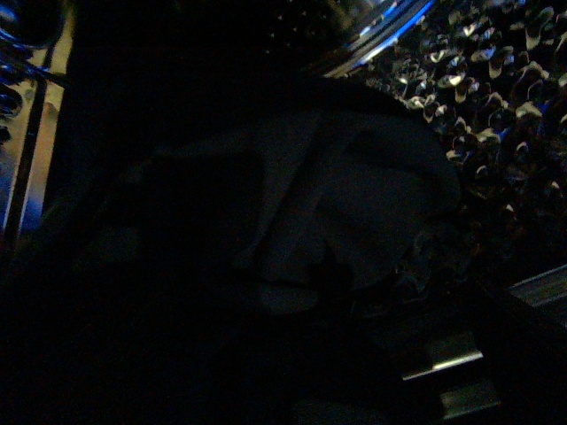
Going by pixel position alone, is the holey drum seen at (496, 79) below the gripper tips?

No.

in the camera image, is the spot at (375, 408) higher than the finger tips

No.

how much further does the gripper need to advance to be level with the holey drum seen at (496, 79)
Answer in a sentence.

Depth-wise, along the approach, the holey drum seen at (496, 79) lies in front of the fingers by 9.0 inches.

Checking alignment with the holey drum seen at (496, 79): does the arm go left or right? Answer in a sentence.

The side of the gripper that the holey drum seen at (496, 79) is on is the right.

